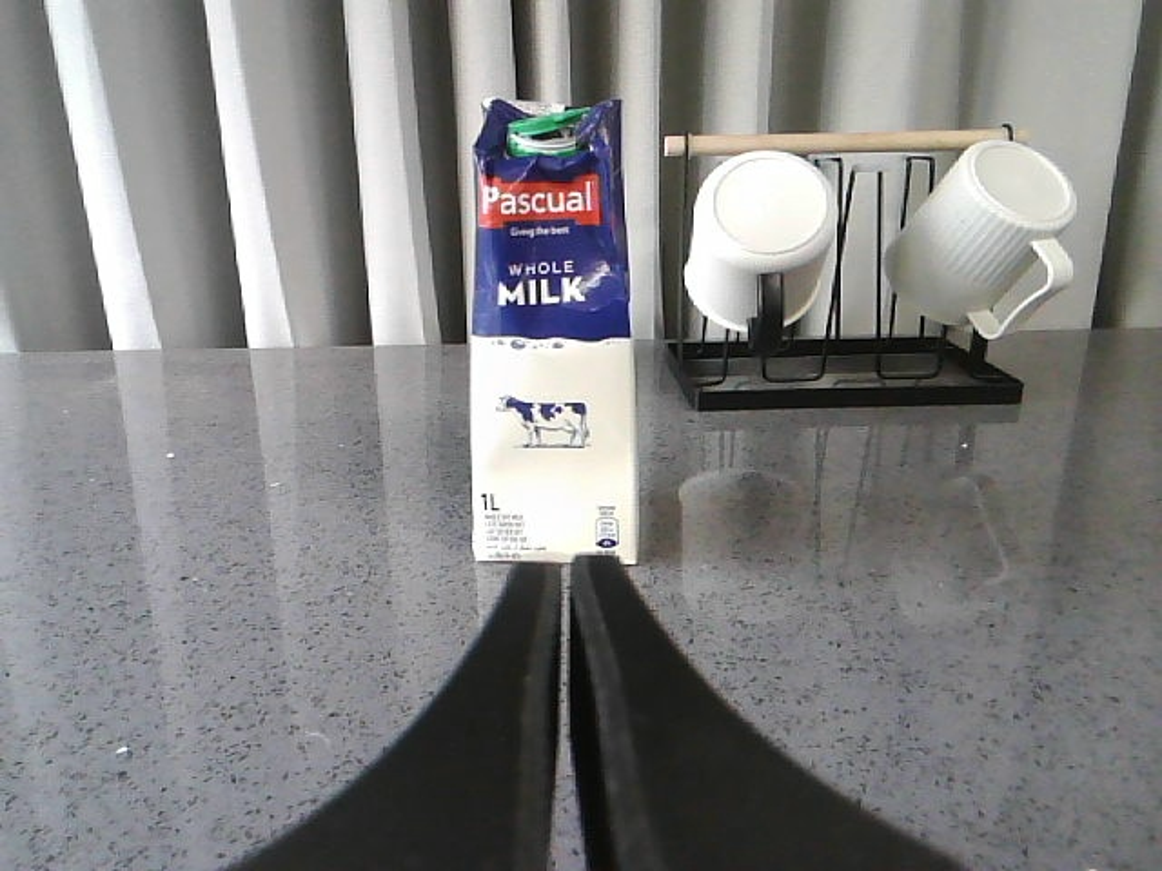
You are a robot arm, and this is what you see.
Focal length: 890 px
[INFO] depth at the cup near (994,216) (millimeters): 545
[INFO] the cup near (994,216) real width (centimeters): 10
